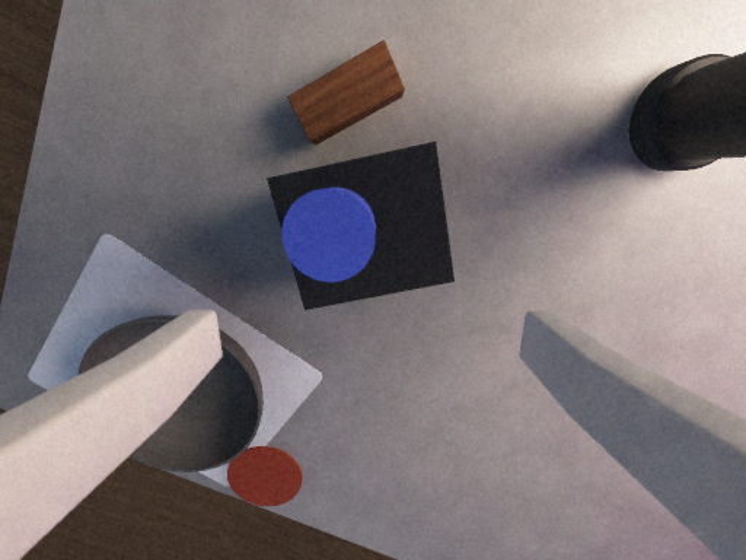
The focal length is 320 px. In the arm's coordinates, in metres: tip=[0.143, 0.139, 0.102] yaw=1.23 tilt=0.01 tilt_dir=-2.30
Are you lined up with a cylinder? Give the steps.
Cylinder: at (330, 234)
Spot straight below the gripper: (372, 250)
Gap right in the image ~ -0.024 m
Gap up in the image ~ 0.019 m
Image right, in the arm's axes = (cos(yaw), sin(yaw)) = (cos(1.23), sin(1.23)) = (0.334, 0.942)
Image up, in the arm's axes = (-sin(yaw), cos(yaw)) = (-0.942, 0.334)
Move = gap right * image right + gap up * image up = -0.024 * (0.334, 0.942) + 0.019 * (-0.942, 0.334) = (-0.026, -0.016) m
New position = tip + move = (0.143, 0.139) + (-0.026, -0.016) = (0.117, 0.123) m
Length of the move = sqrt((-0.026)**2 + (-0.016)**2) = 0.031 m
Lined up (within 0.02 m)? 0.031 >= 0.02, so no
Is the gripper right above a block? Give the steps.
Block: at (347, 94)
Spot straight below the gripper: (372, 250)
Gap right in the image ~ -0.021 m
Gap up in the image ~ 0.116 m
Image right, in the arm's axes = (cos(yaw), sin(yaw)) = (cos(1.23), sin(1.23)) = (0.334, 0.942)
Image up, in the arm's axes = (-sin(yaw), cos(yaw)) = (-0.942, 0.334)
Move = gap right * image right + gap up * image up = -0.021 * (0.334, 0.942) + 0.116 * (-0.942, 0.334) = (-0.116, 0.019) m
New position = tip + move = (0.143, 0.139) + (-0.116, 0.019) = (0.027, 0.158) m
Length of the move = sqrt((-0.116)**2 + 0.019**2) = 0.118 m
Lined up (within 0.02 m)? 0.118 >= 0.02, so no
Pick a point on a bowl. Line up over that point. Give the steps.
Bowl: at (204, 413)
Spot straight below the gripper: (372, 250)
Gap right in the image ~ -0.196 m
Gap up in the image ~ -0.213 m
Image right, in the arm's axes = (cos(yaw), sin(yaw)) = (cos(1.23), sin(1.23)) = (0.334, 0.942)
Image up, in the arm's axes = (-sin(yaw), cos(yaw)) = (-0.942, 0.334)
Move = gap right * image right + gap up * image up = -0.196 * (0.334, 0.942) + (-0.213) * (-0.942, 0.334) = (0.135, -0.256) m
New position = tip + move = (0.143, 0.139) + (0.135, -0.256) = (0.278, -0.117) m
Length of the move = sqrt(0.135**2 + (-0.256)**2) = 0.289 m
Lined up before moving (within 0.02 m)? 0.289 >= 0.02, so no
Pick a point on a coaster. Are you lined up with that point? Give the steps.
Coaster: at (264, 476)
Spot straight below the gripper: (372, 250)
Gap right in the image ~ -0.137 m
Gap up in the image ~ -0.312 m
Image right, in the arm's axes = (cos(yaw), sin(yaw)) = (cos(1.23), sin(1.23)) = (0.334, 0.942)
Image up, in the arm's axes = (-sin(yaw), cos(yaw)) = (-0.942, 0.334)
Move = gap right * image right + gap up * image up = -0.137 * (0.334, 0.942) + (-0.312) * (-0.942, 0.334) = (0.248, -0.233) m
New position = tip + move = (0.143, 0.139) + (0.248, -0.233) = (0.391, -0.094) m
Length of the move = sqrt(0.248**2 + (-0.233)**2) = 0.340 m
Lined up (within 0.02 m)? 0.340 >= 0.02, so no
